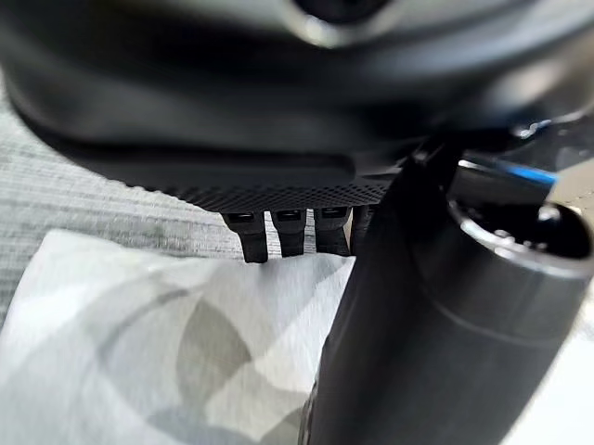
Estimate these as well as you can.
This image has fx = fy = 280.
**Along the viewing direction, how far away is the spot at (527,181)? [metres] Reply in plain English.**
About 0.051 m.

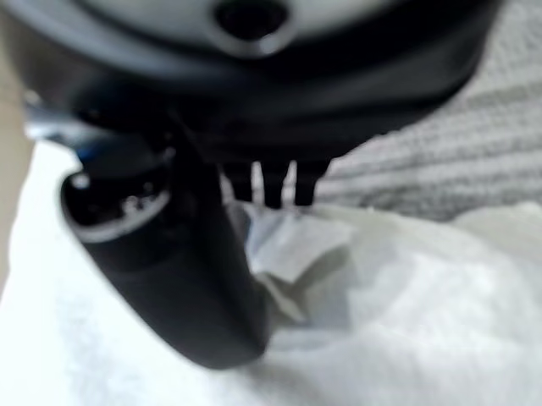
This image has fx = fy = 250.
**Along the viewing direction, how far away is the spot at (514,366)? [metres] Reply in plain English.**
About 0.086 m.

